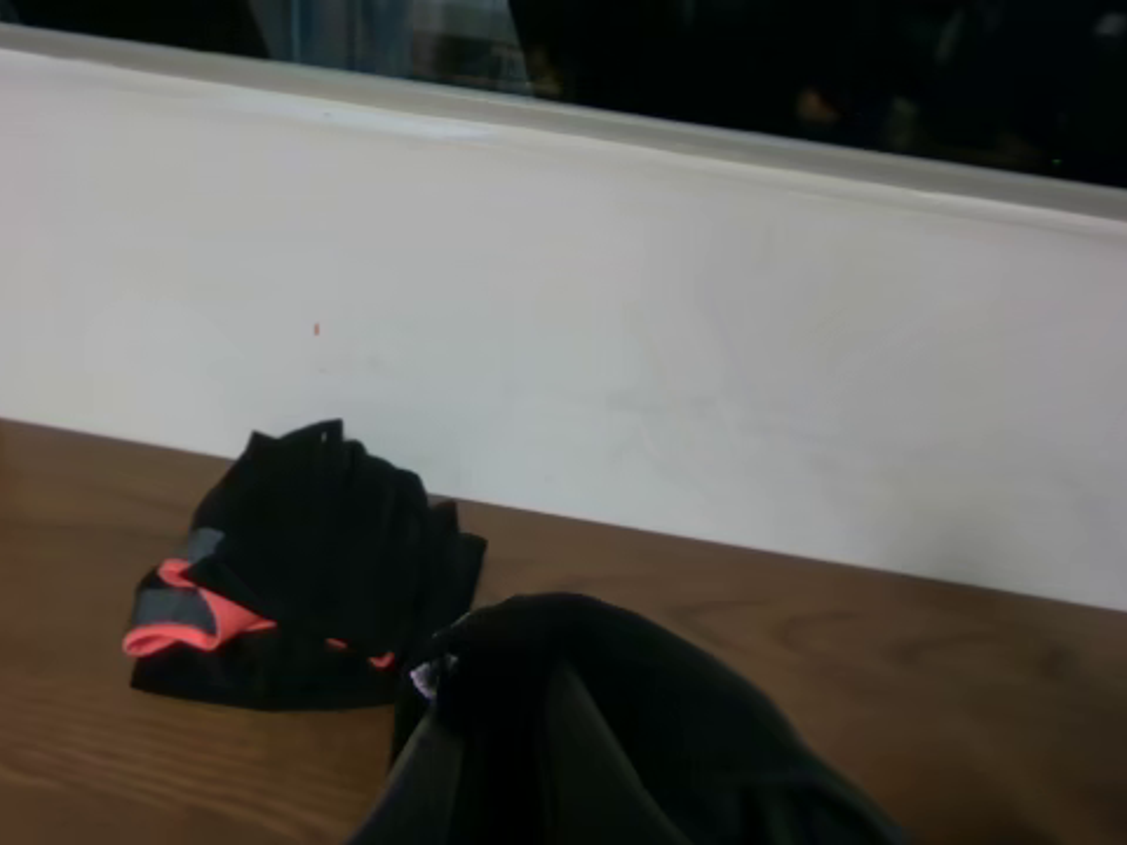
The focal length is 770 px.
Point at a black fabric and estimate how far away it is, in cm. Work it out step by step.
Pixel: (343, 559)
Edge pixels: (274, 707), (371, 456)
Size in pixels = sqrt((371 - 274)**2 + (707 - 456)**2) = 269 px
Actual size ~ 20.7 cm
Depth = focal length * actual size / size in pixels = 770 * 20.7 / 269 = 59.3 cm
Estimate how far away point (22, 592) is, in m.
0.62
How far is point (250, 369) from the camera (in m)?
0.72
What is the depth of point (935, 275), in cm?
58.8
